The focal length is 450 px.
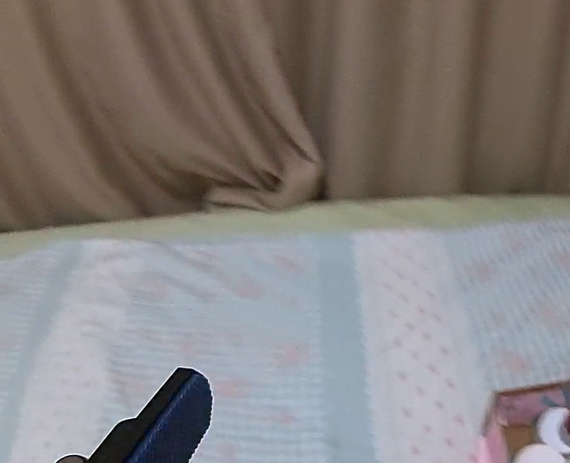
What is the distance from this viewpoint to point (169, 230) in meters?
0.96

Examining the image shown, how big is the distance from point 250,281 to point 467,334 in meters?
0.39

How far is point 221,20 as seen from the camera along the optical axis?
746mm

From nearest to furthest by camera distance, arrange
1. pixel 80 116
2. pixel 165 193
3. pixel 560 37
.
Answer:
pixel 560 37
pixel 80 116
pixel 165 193

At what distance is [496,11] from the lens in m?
0.73

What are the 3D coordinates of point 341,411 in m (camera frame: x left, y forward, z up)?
(-0.070, 0.584, -0.251)

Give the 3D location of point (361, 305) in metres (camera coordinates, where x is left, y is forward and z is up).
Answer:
(-0.126, 0.729, -0.123)

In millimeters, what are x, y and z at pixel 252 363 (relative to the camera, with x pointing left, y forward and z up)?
(56, 667, -201)

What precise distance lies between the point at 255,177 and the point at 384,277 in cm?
36.2

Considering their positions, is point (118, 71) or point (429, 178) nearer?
point (118, 71)

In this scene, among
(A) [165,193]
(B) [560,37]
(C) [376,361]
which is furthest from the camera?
(A) [165,193]

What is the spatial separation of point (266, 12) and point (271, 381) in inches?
24.58

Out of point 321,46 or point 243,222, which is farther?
point 243,222

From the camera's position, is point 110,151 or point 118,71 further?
point 110,151

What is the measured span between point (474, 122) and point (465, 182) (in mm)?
157

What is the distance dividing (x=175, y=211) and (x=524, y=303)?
81.1 centimetres

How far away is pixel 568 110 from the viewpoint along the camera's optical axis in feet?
2.76

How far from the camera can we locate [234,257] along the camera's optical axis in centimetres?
85.3

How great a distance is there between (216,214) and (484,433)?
0.70 metres

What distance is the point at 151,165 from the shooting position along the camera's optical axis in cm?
98.6

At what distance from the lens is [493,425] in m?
0.46

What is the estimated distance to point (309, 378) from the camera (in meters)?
0.63

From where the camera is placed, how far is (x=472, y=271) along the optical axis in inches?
29.28
